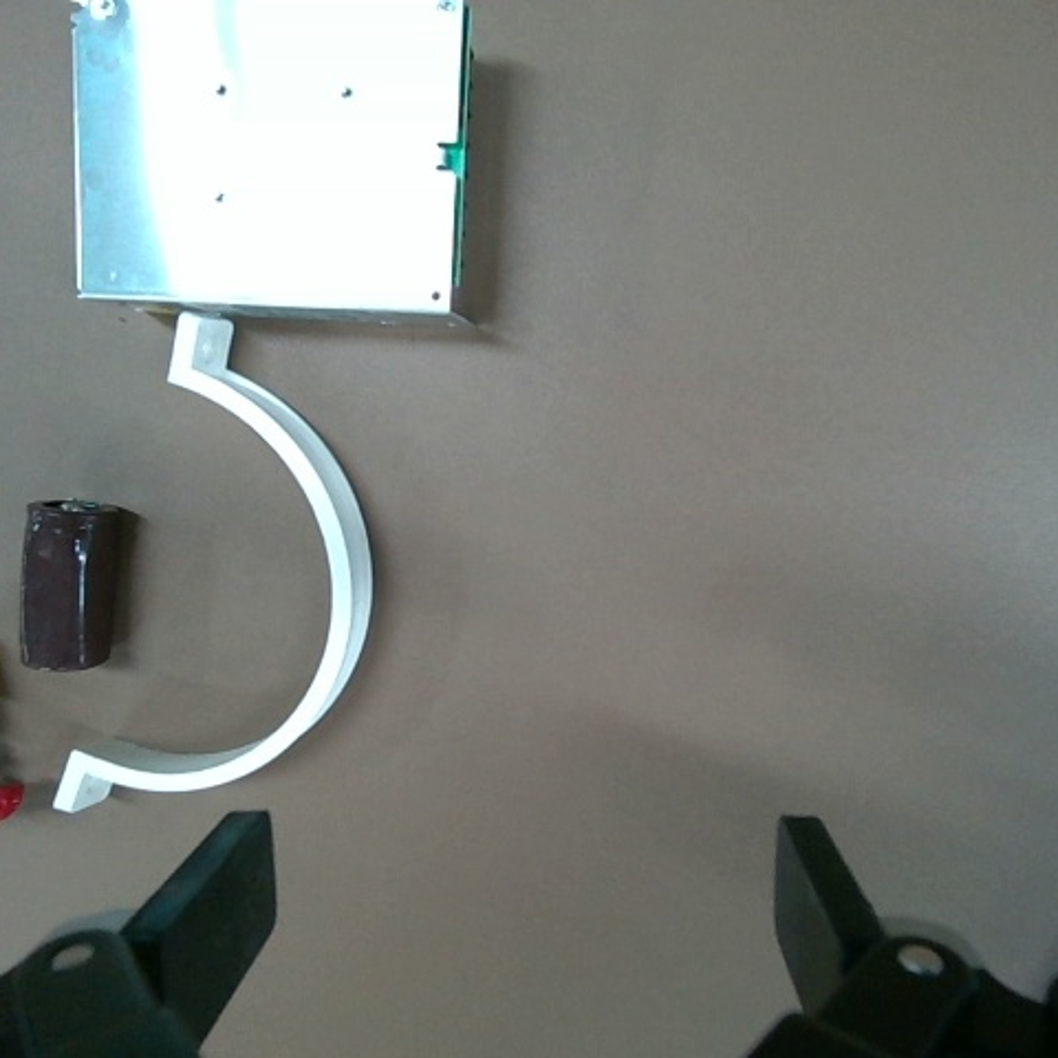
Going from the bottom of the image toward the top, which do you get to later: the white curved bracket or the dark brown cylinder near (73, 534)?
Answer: The dark brown cylinder.
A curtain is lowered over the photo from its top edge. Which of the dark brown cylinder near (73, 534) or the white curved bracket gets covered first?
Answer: The dark brown cylinder.
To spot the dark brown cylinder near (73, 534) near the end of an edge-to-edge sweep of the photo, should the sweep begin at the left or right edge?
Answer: Right.
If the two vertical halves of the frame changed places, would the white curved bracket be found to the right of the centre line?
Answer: Yes.
